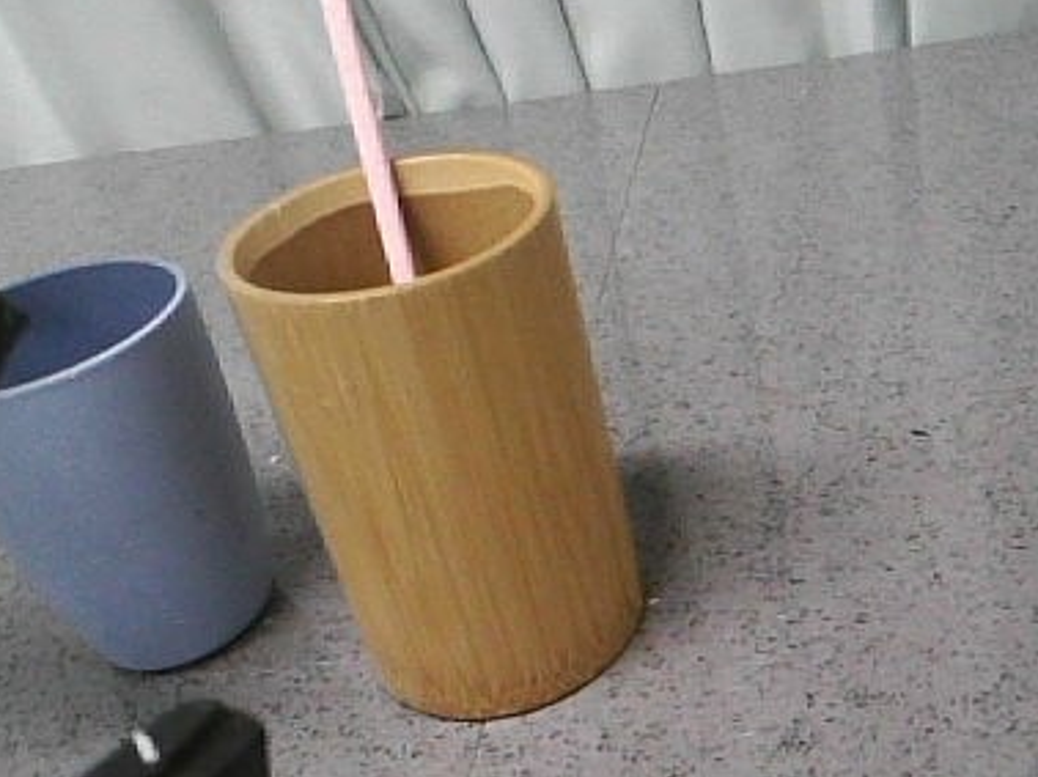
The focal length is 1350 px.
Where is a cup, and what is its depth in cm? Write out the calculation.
Pixel: (435, 396)
Edge pixels: (302, 475), (601, 400)
Size in the image = √((601 - 302)² + (475 - 400)²) = 308 px
Actual size ≈ 7.6 cm
Distance = focal length × actual size / size in the image = 1350 × 7.6 / 308 = 33.3 cm
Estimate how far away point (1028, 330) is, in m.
0.483
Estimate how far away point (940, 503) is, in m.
0.411
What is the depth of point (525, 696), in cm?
36.1
